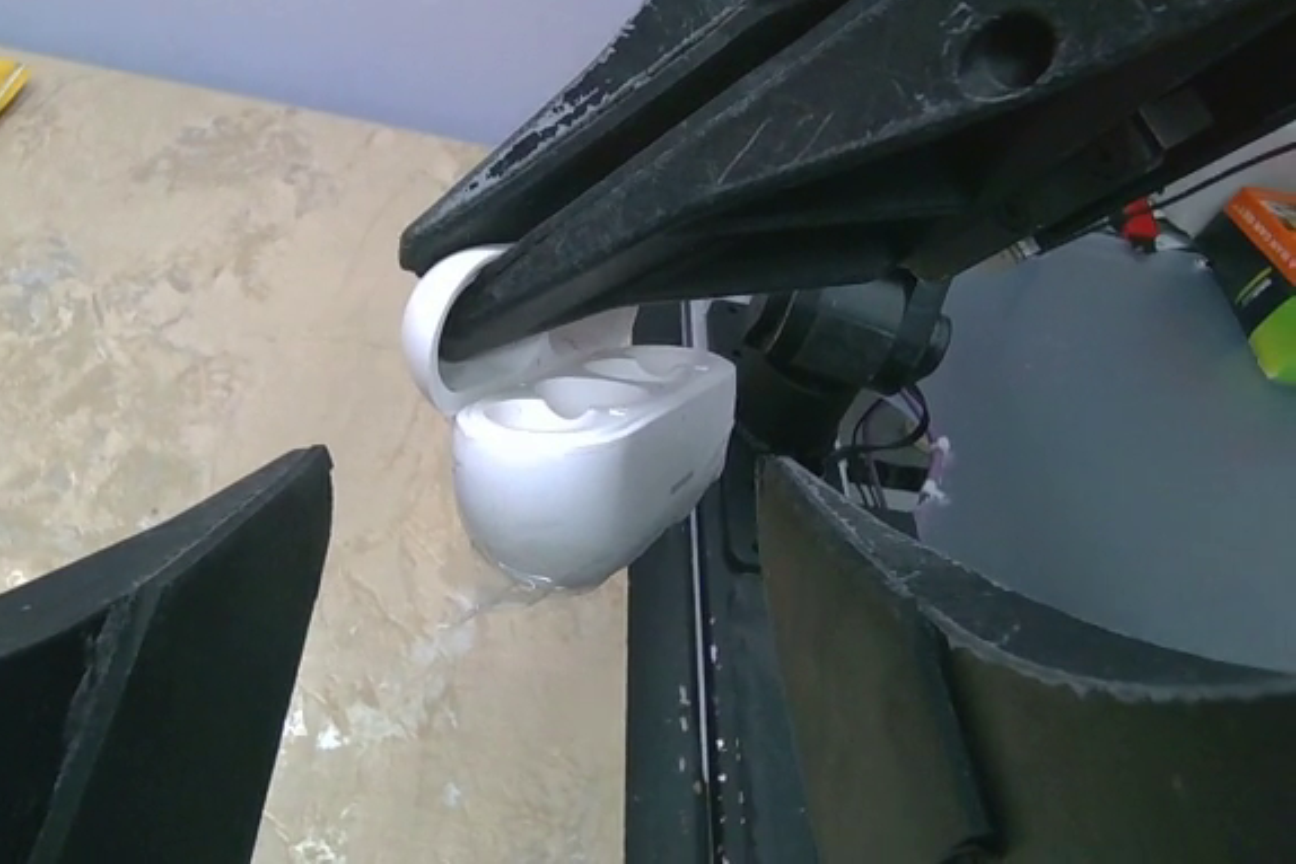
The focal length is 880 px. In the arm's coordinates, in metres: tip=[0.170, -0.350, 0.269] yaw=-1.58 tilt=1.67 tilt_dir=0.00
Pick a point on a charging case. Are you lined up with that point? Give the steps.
Charging case: at (590, 436)
Where the gripper would land if it went straight down: (539, 474)
Offset right in the image ~ 0.001 m
Offset up in the image ~ -0.020 m, after correcting for the viewing angle (in raw pixels, the point is above the landing spot)
Image right, in the arm's axes = (cos(yaw), sin(yaw)) = (cos(-1.58), sin(-1.58)) = (-0.009, -1.000)
Image up, in the arm's axes = (-sin(yaw), cos(yaw)) = (1.000, -0.009)
Move = offset right * image right + offset up * image up = 0.001 * (-0.009, -1.000) + (-0.020) * (1.000, -0.009) = (-0.020, -0.001) m
Target = tip + move = (0.170, -0.350) + (-0.020, -0.001) = (0.150, -0.351) m
Length of the move = sqrt((-0.020)**2 + (-0.001)**2) = 0.02002 m
Lined up (within 0.02 m)? 0.02002 >= 0.02, so no
